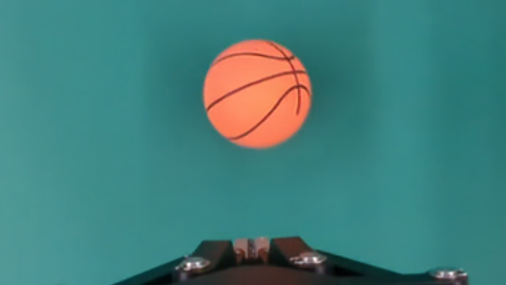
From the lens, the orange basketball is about 0.36 meters away.
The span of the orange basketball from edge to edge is 0.06 meters.
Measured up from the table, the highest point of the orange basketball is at 0.06 meters.
